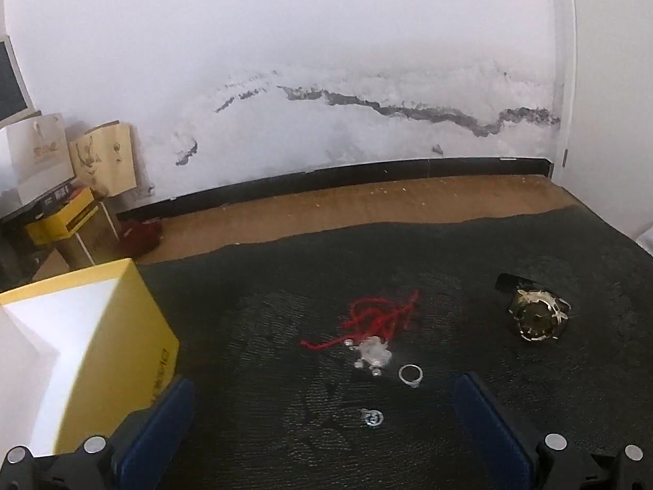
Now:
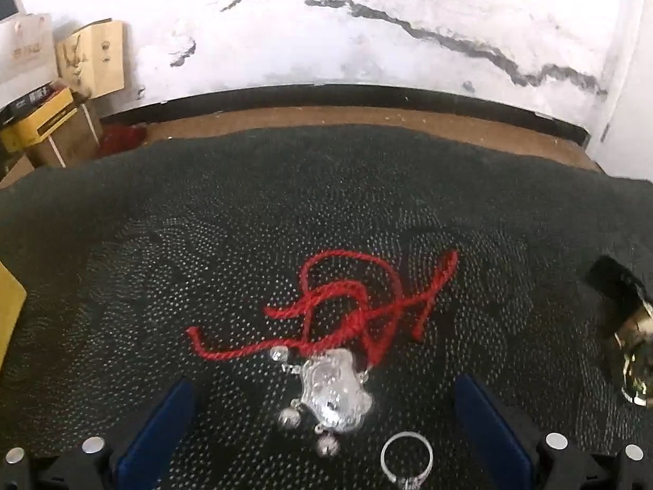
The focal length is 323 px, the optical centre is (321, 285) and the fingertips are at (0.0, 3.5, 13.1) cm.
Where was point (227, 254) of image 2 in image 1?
[313, 308]
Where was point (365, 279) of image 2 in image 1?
[380, 306]
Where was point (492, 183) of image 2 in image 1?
[442, 250]
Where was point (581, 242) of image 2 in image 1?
[498, 269]
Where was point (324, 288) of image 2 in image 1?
[362, 312]
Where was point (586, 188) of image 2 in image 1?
[509, 232]
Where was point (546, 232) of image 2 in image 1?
[474, 270]
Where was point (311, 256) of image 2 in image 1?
[353, 303]
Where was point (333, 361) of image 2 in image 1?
[372, 341]
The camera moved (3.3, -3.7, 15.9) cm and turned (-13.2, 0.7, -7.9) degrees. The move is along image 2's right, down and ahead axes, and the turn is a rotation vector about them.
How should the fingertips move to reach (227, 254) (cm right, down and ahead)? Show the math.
Match in image 1: (313, 308)
Lens distortion: small
Without the rotation = (313, 308) rotated by (13.2, -0.7, 7.9) degrees = (311, 232)
Disparity in x = 311 - 227 = 84 px
Pixels from centre = 311 - 321 = -10 px
Depth = (focal length · move right - pixels from centre · move ahead) / disparity = (323 · 3.3 - (-10) · 15.9) / 84 = (1065.9 - (-159)) / 84 = 1224.9 / 84 = 14.6 cm
Right of the camera ≈ -4.4 cm
Down from the camera ≈ -1.4 cm
Offset = (right, down, depth) - fingertips = (-4.4, -1.4, 14.6) - (0.0, 3.5, 13.1) = (-4.4, -4.9, 1.5) cm
Between the fingers? no
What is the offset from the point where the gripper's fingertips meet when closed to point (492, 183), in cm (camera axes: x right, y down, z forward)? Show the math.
Match in image 1: (442, 250)
Lens distortion: too large to triangulate
Depth by eye ≈ 18.8 cm
Right of the camera ≈ 11.5 cm
Down from the camera ≈ -6.9 cm
Offset = (right, down, depth) - fingertips = (11.5, -6.9, 18.8) - (0.0, 3.5, 13.1) = (11.5, -10.4, 5.7) cm
Between the fingers? no
